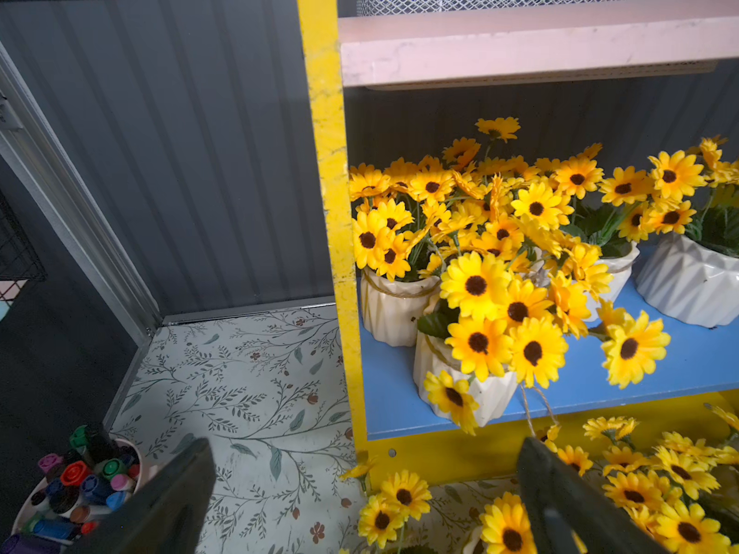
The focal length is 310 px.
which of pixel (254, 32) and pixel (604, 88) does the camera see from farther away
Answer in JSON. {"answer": "pixel (604, 88)"}
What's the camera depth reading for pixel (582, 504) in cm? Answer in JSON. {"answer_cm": 6.8}
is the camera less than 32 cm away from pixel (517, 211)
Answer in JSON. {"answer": true}
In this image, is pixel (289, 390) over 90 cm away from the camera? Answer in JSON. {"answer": false}
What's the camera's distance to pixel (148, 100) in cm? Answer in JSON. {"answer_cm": 39.5}
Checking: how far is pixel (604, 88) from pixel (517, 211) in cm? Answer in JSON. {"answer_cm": 38.0}
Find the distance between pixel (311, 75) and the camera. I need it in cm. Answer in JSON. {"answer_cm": 10.7}
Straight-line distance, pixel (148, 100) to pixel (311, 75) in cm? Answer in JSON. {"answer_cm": 42.0}
